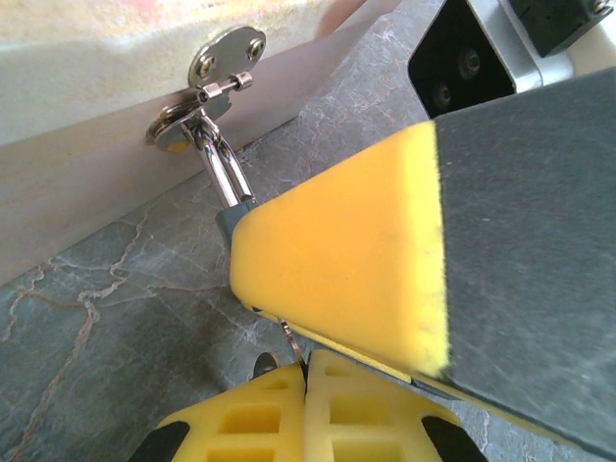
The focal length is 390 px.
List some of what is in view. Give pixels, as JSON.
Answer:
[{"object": "key", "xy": [291, 338]}]

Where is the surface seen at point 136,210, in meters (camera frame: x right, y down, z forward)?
(-0.060, -0.007, 0.133)

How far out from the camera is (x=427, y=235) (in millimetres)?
48

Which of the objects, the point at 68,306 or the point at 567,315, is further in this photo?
the point at 68,306

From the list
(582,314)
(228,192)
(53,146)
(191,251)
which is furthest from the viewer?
(191,251)

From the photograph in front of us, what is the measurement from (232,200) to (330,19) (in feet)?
0.18

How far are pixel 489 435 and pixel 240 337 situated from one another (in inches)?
5.30

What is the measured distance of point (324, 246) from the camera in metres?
0.06

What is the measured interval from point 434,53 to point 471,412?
0.524 ft

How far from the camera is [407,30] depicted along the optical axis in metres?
0.36

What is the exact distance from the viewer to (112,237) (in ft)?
0.41

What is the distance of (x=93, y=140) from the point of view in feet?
0.23

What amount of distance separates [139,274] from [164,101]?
0.07m

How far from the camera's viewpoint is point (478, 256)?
0.152 feet

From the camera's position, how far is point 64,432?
3.79 inches

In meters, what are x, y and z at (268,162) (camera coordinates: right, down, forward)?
(-0.019, -0.032, 0.181)

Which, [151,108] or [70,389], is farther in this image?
[70,389]

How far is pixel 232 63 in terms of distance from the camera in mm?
78
